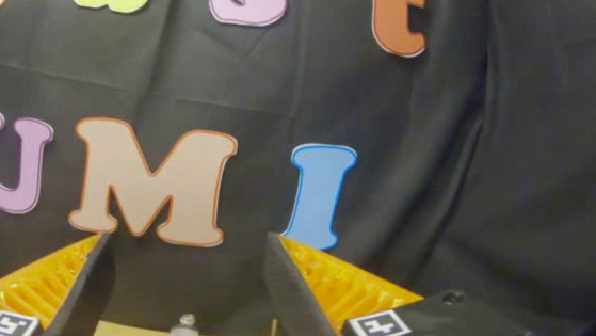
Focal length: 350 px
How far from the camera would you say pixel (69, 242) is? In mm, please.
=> 688
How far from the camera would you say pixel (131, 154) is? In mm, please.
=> 695
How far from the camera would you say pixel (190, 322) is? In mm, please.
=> 647
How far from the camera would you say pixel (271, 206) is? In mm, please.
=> 789
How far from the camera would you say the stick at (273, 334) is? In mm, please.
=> 801
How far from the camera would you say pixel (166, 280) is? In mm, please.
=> 763
